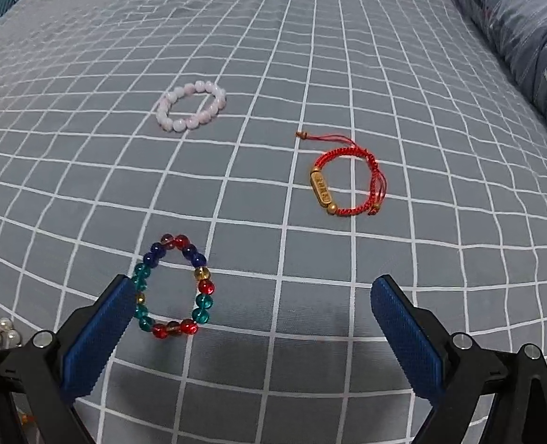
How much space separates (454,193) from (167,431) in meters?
0.288

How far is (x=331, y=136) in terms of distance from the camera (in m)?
0.249

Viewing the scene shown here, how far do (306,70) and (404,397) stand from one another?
339 millimetres

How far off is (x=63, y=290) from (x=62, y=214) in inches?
2.55

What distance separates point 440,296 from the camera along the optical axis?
18.6 cm

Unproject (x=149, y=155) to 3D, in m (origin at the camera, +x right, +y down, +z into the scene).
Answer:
(-0.105, -0.055, 0.227)

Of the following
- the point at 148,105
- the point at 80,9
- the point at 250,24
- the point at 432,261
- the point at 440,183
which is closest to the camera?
the point at 432,261

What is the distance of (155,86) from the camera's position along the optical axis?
279mm

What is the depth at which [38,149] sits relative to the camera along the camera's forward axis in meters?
0.223

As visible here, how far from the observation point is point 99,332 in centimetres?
7.6

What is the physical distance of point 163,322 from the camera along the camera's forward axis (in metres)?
0.166

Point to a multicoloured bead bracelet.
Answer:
[175,288]

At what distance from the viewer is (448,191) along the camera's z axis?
0.229 metres

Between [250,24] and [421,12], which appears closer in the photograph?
[250,24]

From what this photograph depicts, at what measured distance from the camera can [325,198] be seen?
211mm

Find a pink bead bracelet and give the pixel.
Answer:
(192, 106)

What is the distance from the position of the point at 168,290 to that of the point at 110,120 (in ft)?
0.623

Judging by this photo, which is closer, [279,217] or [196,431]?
[196,431]

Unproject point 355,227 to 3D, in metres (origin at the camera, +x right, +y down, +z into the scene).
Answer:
(0.060, 0.004, 0.207)

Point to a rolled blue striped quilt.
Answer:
(533, 31)
